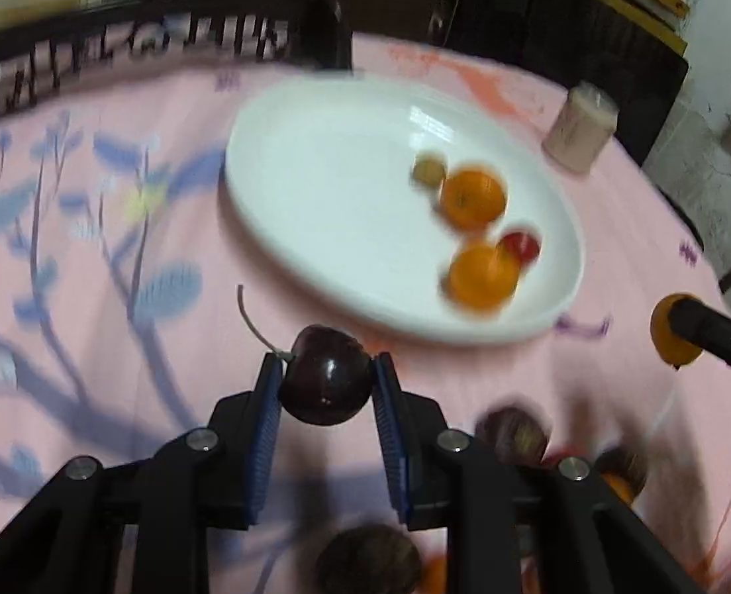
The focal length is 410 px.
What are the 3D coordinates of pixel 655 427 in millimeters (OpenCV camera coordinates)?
(214, 100, 231)

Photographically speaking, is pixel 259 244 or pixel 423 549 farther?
pixel 259 244

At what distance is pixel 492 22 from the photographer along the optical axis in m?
0.880

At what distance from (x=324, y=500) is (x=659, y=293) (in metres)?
0.351

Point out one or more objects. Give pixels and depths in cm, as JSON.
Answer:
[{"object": "white plate", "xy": [326, 185], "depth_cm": 26.6}, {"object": "carved dark chair", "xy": [140, 11], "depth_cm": 23.2}, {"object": "dark plum", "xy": [326, 385], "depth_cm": 10.6}]

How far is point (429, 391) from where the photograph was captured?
20.5 cm

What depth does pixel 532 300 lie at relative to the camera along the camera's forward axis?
246 millimetres

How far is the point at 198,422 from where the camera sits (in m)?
0.162

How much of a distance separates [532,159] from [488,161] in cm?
4.1

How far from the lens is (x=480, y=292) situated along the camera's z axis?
0.215 m

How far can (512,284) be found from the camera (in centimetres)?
21.8

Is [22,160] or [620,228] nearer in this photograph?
[22,160]

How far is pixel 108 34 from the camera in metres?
0.235

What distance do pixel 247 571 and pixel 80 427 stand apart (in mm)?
95

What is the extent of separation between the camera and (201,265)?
0.678ft

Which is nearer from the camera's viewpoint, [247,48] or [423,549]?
[423,549]

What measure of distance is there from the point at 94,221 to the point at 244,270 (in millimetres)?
101

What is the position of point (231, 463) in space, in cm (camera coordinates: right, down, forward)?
(-2.7, 3.5, 7.5)
